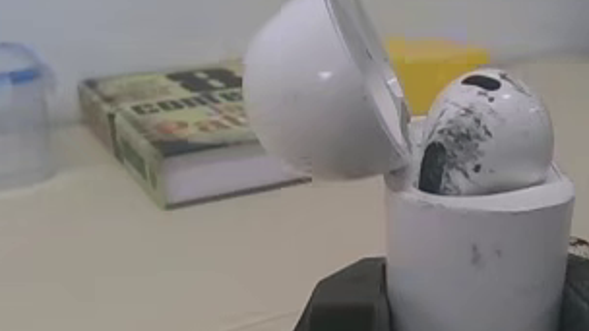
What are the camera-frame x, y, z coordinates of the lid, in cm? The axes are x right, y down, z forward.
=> [-0.9, -1.3, 7.2]
